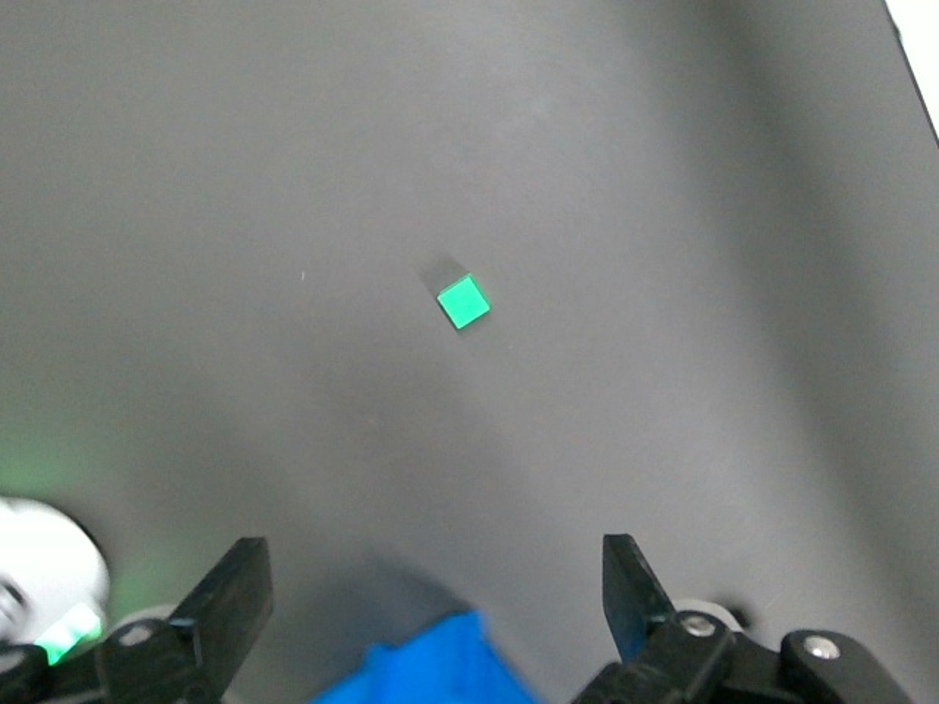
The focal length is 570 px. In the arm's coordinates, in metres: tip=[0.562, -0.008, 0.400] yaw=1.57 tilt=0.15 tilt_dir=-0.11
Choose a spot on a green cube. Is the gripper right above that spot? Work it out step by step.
Green cube: pixel (464, 304)
Where the gripper would land: (470, 324)
Error right in the picture ≈ -0.005 m
Error up in the picture ≈ 0.021 m
Picture right, in the arm's axes = (cos(yaw), sin(yaw)) = (cos(1.57), sin(1.57)) = (0.001, 1.000)
Picture up, in the arm's axes = (-sin(yaw), cos(yaw)) = (-1.000, 0.001)
Move = error right * picture right + error up * picture up = -0.005 * (0.001, 1.000) + 0.021 * (-1.000, 0.001) = (-0.021, -0.005) m
Target = tip + move = (0.562, -0.008) + (-0.021, -0.005) = (0.541, -0.013) m
Distance to move = sqrt((-0.021)^2 + (-0.005)^2) = 0.022 m
Lined up (within 0.02 m)? 0.022 >= 0.02, so no
